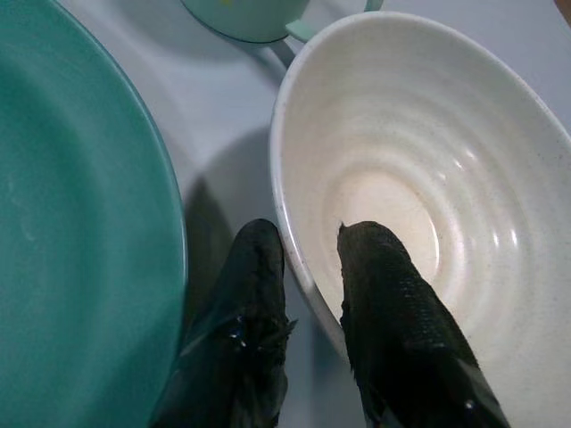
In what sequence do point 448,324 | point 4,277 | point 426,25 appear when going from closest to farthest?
point 448,324, point 4,277, point 426,25

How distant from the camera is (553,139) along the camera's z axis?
0.15m

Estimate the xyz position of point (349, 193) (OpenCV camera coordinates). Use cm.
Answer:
(2.9, -0.8, 16.3)

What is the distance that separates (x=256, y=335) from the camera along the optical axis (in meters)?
0.06

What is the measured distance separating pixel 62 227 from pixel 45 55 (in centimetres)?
5.2

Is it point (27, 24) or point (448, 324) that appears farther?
point (27, 24)

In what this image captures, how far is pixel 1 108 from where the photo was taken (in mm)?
108

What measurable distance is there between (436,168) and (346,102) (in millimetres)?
57

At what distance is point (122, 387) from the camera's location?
8.9cm

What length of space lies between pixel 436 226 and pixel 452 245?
0.01 m

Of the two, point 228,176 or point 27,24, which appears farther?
point 228,176

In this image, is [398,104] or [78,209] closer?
[78,209]

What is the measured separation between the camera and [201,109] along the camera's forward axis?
0.16 meters

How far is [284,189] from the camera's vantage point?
96mm

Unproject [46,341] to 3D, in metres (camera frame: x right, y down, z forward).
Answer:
(-0.064, 0.035, 0.096)

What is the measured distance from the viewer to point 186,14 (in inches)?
6.68

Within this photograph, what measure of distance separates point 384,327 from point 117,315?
2.81 inches

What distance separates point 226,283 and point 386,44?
121mm

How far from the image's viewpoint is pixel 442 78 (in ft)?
0.52

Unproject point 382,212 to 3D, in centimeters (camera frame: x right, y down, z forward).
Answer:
(4.4, 0.1, 16.6)

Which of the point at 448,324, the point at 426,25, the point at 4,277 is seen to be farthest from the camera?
the point at 426,25

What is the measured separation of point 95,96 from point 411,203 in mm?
138

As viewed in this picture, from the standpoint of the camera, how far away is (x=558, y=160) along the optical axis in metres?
0.16
